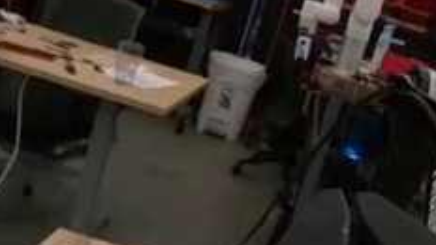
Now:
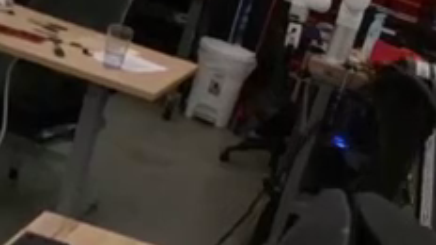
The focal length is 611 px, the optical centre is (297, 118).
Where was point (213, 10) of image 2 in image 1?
[223, 24]
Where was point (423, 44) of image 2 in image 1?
[433, 53]
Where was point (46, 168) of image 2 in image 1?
[59, 184]
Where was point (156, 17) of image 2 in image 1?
[167, 33]
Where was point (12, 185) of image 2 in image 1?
[26, 202]
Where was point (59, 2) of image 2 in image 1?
[70, 20]
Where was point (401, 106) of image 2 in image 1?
[411, 117]
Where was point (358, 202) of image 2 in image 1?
on the gripper
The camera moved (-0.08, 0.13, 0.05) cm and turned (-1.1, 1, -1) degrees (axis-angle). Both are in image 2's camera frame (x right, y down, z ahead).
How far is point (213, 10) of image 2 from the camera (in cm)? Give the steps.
In image 1: (223, 24)
Lens distortion: small
With the camera's turn undone = (223, 24) rotated by (1.1, -1, 1) degrees = (214, 10)
Shift in x = 214 - 213 = 1 px, too small to triangulate
Depth by eye ≈ 515.1 cm
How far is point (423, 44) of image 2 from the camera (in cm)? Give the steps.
In image 1: (433, 53)
Lens distortion: small
With the camera's turn undone = (433, 53) rotated by (1.1, -1, 1) degrees = (423, 44)
Shift in x = 423 - 423 = 0 px, too small to triangulate
Depth by eye ≈ 423.2 cm
